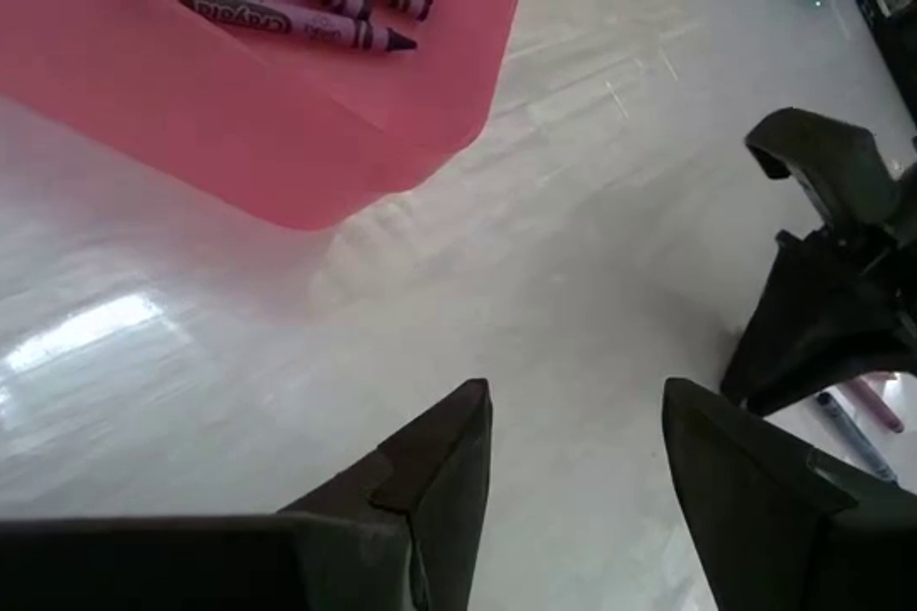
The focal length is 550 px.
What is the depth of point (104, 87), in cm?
12.0
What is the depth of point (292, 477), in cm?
14.3
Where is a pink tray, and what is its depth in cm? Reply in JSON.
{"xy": [233, 117], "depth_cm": 11.8}
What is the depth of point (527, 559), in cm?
17.7
